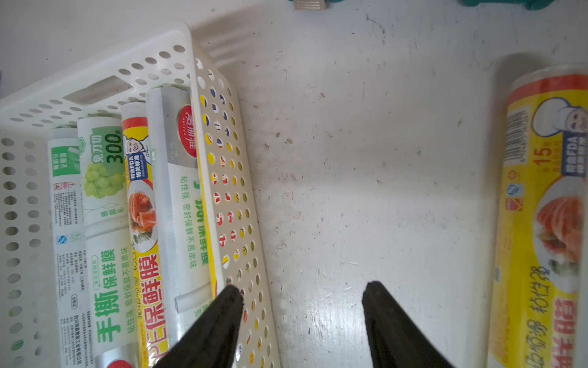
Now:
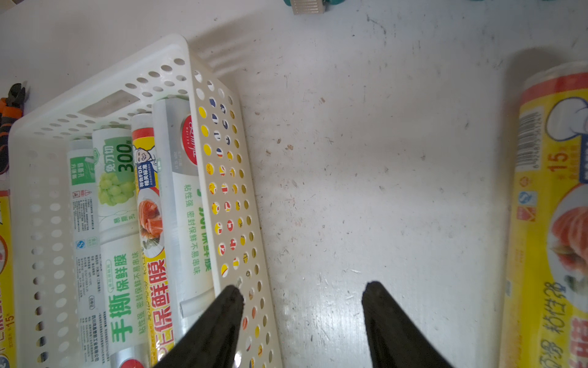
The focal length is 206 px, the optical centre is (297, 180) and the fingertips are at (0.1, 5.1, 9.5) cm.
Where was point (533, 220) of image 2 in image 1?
[520, 209]
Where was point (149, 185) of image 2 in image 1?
[141, 176]
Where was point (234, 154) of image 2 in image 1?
[233, 145]
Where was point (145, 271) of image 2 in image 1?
[135, 266]
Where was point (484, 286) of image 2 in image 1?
[475, 274]
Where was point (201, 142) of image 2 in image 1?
[203, 131]
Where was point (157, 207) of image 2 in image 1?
[150, 200]
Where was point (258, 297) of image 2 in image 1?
[257, 290]
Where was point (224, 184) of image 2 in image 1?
[224, 175]
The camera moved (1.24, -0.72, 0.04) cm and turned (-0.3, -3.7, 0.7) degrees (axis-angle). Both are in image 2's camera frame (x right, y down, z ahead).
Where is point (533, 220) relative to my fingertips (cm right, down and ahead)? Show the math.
Same point in image 1: (520, 209)
Lens distortion: small
With the camera's turn undone = (520, 209) rotated by (0.3, 3.7, -0.7) degrees = (551, 207)
Disparity in x = 551 - 533 = 18 px
Pixels from centre = 551 - 297 = 254 px
Depth = (focal length * move right - pixels from centre * move ahead) / disparity = (206 * 1.24 - 254 * 0.04) / 18 = (255.44 - 10.16) / 18 = 245.28 / 18 = 13.6 cm
Right of the camera ≈ 15.6 cm
Down from the camera ≈ 2.4 cm
From the fingertips = (right, down, depth) - fingertips = (15.6, 2.4, 13.6) - (0.1, 5.1, 9.5) = (15.5, -2.7, 4.1) cm
Between the fingers? no
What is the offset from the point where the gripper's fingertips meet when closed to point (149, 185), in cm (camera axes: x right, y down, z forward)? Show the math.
Same point in image 1: (141, 176)
Lens distortion: small
With the camera's turn undone = (141, 176) rotated by (0.3, 3.7, -0.7) degrees = (161, 177)
Disparity in x = 161 - 149 = 12 px
Pixels from centre = 161 - 297 = -136 px
Depth = (focal length * move right - pixels from centre * move ahead) / disparity = (206 * 1.24 - (-136) * 0.04) / 12 = (255.44 - (-5.44)) / 12 = 260.88 / 12 = 21.7 cm
Right of the camera = (x - centre x) * depth / focal length = (149 - 297) * 21.7 / 206 = -15.6 cm
Down from the camera = (y - centre y) * depth / focal length = (185 - 180) * 21.7 / 206 = 0.5 cm
From the fingertips = (right, down, depth) - fingertips = (-15.6, 0.5, 21.7) - (0.1, 5.1, 9.5) = (-15.7, -4.6, 12.2) cm
Between the fingers? no
